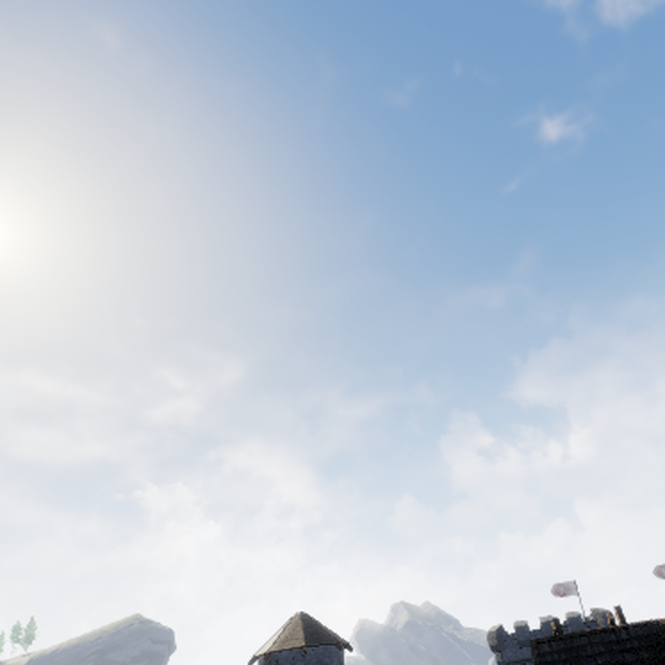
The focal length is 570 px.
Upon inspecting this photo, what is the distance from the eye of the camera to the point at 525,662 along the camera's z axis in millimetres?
52759

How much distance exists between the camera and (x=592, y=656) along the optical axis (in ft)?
41.5

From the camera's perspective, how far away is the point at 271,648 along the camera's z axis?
122 ft

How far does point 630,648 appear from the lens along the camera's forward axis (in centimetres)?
1254

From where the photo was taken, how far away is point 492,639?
2139 inches

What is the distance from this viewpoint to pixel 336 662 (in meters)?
37.1
